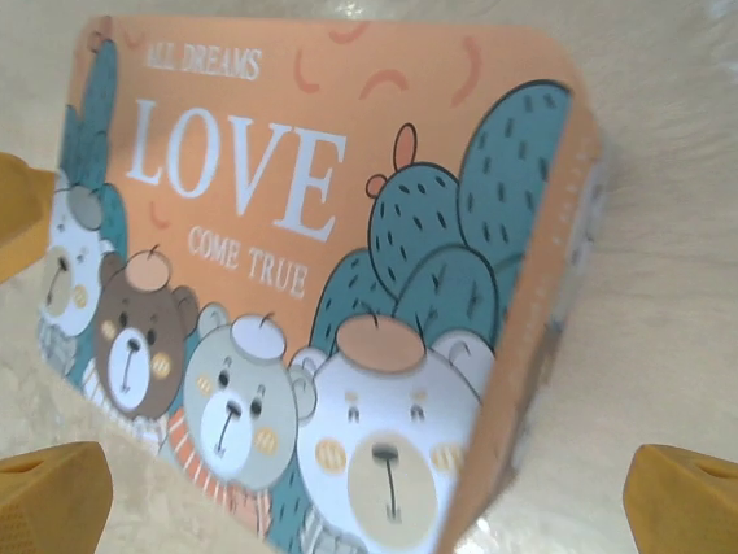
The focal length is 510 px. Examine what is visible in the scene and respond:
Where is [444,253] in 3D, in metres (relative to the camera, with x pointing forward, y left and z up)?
(0.100, -0.015, 0.005)

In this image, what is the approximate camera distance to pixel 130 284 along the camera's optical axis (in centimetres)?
16.1

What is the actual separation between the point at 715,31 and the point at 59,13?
14.47 inches

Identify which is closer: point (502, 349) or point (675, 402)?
point (502, 349)

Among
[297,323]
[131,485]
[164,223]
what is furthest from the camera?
[131,485]

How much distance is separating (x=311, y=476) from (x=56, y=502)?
5.5cm

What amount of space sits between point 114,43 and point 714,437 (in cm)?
21.5

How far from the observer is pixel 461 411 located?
99mm

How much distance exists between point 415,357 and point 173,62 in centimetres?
11.2

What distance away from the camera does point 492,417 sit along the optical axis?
0.348 feet

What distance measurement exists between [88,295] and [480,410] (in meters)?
0.143

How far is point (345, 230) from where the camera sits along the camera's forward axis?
0.372 feet

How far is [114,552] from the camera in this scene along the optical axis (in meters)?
0.300

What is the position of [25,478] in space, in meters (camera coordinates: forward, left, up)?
(0.076, 0.053, -0.031)

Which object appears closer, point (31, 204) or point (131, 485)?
point (31, 204)

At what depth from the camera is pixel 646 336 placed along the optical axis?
5.71 inches

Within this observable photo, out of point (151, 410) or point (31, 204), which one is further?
point (151, 410)

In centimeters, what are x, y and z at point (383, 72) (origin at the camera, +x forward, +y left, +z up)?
(10.7, -0.3, 4.3)

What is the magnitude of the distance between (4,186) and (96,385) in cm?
8.5

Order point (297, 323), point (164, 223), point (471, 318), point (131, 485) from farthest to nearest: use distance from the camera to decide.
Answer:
point (131, 485)
point (164, 223)
point (297, 323)
point (471, 318)

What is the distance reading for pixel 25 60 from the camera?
355mm

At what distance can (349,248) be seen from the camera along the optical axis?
113 mm

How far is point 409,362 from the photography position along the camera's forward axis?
105mm
